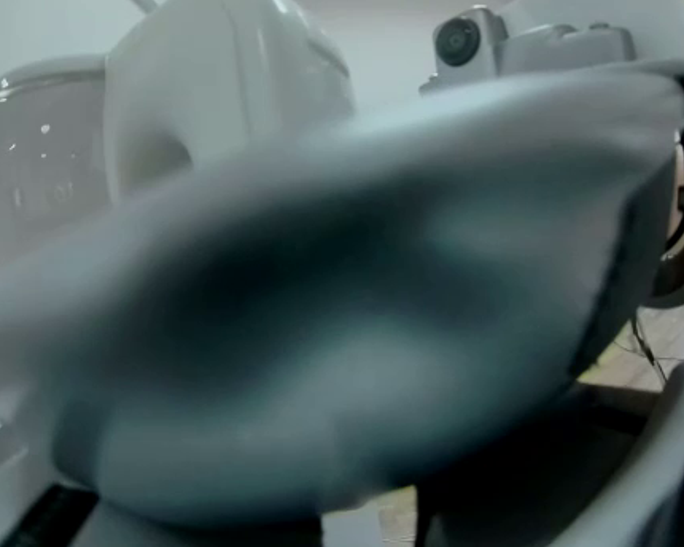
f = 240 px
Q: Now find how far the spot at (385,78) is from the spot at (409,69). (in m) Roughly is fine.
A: 0.2
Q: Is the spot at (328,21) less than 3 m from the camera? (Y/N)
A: Y
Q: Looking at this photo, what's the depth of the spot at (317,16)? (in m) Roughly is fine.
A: 1.2
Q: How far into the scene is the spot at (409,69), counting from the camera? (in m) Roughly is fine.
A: 1.4
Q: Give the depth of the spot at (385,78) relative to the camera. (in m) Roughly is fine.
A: 1.5
